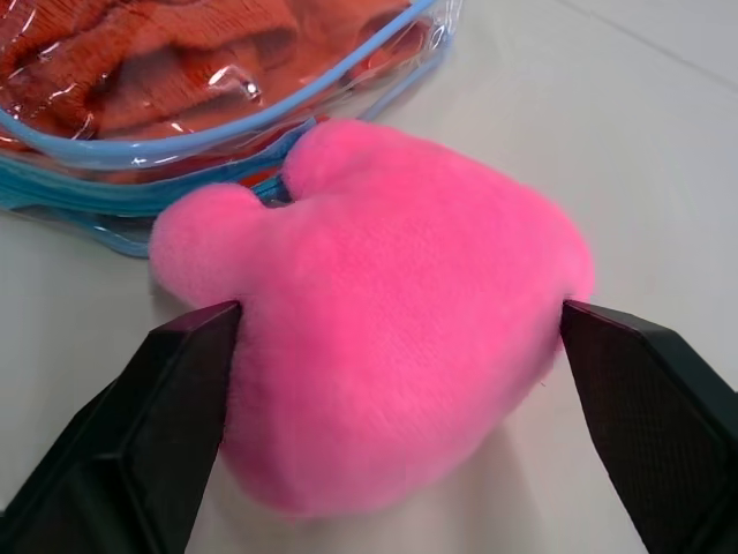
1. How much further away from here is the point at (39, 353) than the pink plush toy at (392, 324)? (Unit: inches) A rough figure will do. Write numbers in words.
two inches
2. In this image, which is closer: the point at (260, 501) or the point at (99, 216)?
the point at (260, 501)
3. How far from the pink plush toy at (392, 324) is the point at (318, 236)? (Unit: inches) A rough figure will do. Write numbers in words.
one inch
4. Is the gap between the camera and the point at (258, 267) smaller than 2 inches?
nope
